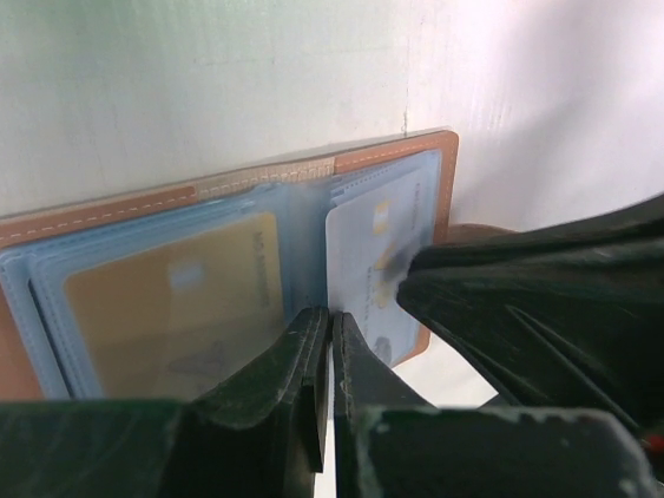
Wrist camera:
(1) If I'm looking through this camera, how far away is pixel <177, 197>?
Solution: Estimated at 12.0 cm.
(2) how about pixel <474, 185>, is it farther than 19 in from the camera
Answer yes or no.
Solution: No.
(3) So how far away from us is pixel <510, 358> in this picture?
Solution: Somewhere near 14.1 cm.
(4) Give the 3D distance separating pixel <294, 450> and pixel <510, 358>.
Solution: Straight line: 9.7 cm.
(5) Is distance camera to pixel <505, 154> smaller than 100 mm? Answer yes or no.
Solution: No.
